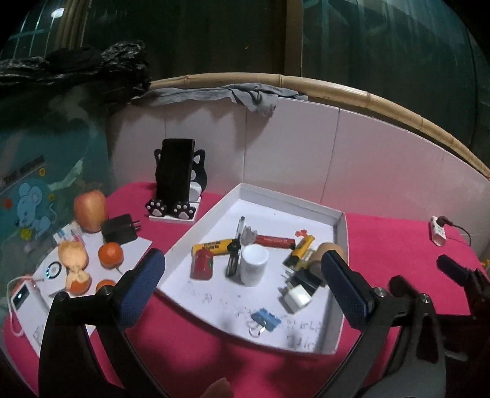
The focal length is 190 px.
What's the camera depth reading for the red can at (202, 263)? A rough figure will do. Reply in plain English. Somewhere near 25 cm.
What depth would a depth sensor at the camera report for the white charger at (295, 298)? A rough figure will do. Reply in plain English. I'd say 21 cm.
What would you say the width of the white cup at (253, 265) is? A rough figure will do. Reply in plain English. 3 cm or so.
Who is nearer to the camera, the blue clip at (265, 320) or the yellow tube at (213, 246)? Reply in plain English. The nearer one is the blue clip.
If I drew a straight line from the phone at (175, 173) to the white tray at (334, 349), how long would it be? A rough figure will do. Reply in plain English. About 40 cm.
